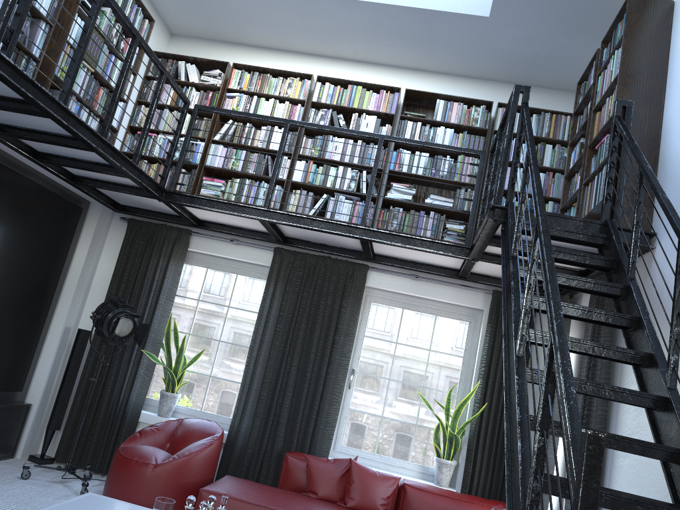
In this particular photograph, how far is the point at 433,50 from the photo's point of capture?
5721 millimetres

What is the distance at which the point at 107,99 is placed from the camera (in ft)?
16.8

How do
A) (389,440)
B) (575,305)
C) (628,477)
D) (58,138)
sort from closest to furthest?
(575,305) < (628,477) < (58,138) < (389,440)

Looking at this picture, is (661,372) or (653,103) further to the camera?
(653,103)

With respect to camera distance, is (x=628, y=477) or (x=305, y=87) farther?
(x=305, y=87)

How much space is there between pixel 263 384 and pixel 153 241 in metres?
1.80

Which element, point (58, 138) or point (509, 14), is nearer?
point (58, 138)

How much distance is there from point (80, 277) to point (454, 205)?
12.0 feet

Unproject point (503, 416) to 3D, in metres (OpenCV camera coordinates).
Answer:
(1.41, 1.60, 5.07)

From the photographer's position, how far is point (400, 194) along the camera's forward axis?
554 centimetres

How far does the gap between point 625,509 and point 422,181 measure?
4.09 meters

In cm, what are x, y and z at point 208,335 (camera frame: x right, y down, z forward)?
(-130, 103, 580)

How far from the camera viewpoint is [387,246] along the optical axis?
17.1ft

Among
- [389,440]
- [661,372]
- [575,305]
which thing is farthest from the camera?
[389,440]

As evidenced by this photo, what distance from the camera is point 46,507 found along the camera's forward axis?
3.42 m

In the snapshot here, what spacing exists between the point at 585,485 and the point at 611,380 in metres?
2.75

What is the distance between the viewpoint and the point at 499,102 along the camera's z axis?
5.64 m

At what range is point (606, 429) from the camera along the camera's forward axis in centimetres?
363

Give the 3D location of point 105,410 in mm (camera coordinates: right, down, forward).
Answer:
(-2173, 1659, 5463)

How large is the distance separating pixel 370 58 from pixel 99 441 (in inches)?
180

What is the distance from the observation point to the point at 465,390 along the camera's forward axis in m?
5.41

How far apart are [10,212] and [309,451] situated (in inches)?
127

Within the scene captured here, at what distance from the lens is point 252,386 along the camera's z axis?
5.36 meters
